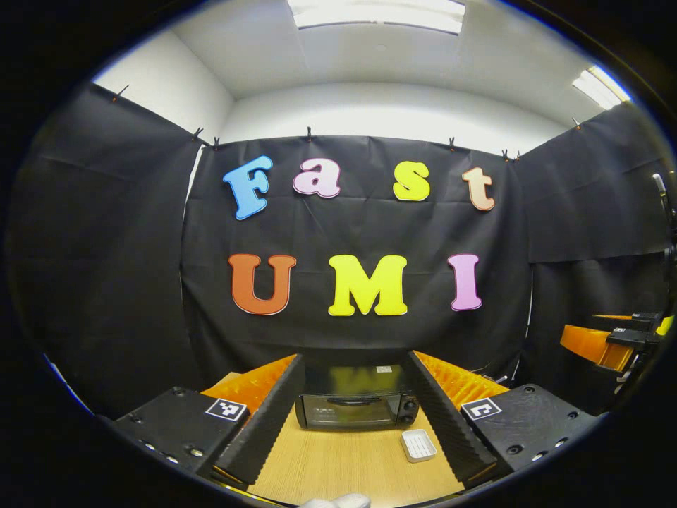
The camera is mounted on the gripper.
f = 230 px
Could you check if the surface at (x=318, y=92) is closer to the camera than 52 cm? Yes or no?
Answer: No
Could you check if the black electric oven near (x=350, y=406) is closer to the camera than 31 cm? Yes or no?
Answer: No
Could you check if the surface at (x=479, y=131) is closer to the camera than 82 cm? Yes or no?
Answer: No
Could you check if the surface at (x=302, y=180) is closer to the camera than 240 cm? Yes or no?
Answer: Yes
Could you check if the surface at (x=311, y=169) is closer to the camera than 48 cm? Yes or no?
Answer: No
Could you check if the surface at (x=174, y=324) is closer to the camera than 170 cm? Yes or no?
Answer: Yes
